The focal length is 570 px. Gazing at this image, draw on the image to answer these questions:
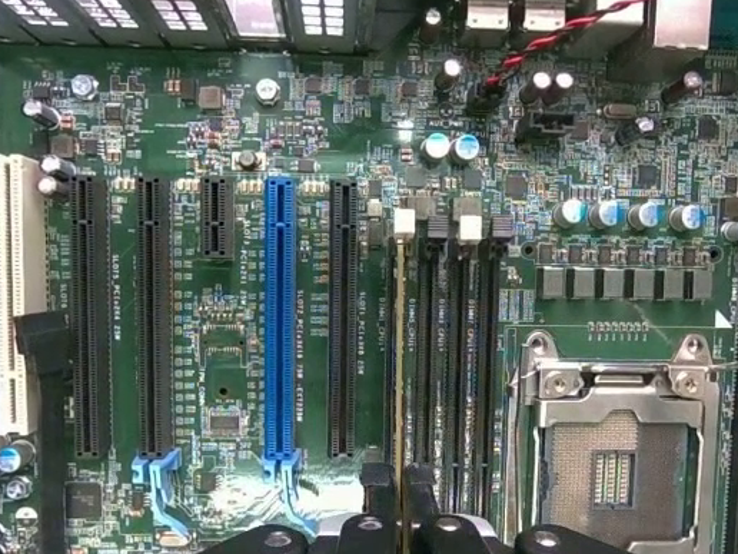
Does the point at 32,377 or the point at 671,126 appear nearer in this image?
the point at 32,377

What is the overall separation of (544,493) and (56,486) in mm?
164

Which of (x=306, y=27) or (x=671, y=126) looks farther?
(x=671, y=126)

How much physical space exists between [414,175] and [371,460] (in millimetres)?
98

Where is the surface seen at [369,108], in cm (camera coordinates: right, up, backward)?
(0.0, 5.6, -19.0)

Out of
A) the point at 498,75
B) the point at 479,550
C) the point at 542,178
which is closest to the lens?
the point at 479,550

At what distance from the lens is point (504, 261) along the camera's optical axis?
0.192 m

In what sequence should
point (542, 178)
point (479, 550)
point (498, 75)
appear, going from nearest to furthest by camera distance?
1. point (479, 550)
2. point (498, 75)
3. point (542, 178)

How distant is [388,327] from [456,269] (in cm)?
3.0

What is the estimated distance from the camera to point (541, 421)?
0.187m

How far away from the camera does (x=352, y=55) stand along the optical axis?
190 millimetres

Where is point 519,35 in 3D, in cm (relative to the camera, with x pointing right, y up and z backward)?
(4.8, 7.6, -18.1)

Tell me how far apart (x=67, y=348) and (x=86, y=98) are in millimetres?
81

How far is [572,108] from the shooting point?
0.634ft

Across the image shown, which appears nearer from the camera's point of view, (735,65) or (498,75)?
(498,75)

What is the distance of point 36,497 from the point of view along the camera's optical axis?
0.186 metres

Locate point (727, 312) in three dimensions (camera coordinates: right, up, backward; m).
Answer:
(0.127, -0.013, -0.196)

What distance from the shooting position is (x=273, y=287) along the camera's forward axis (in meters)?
0.180

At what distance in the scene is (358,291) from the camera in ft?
0.623

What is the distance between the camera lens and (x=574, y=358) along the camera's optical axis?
0.194m

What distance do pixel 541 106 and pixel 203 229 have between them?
0.386ft

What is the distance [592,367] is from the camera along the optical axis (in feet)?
0.620

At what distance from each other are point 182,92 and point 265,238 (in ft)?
0.180
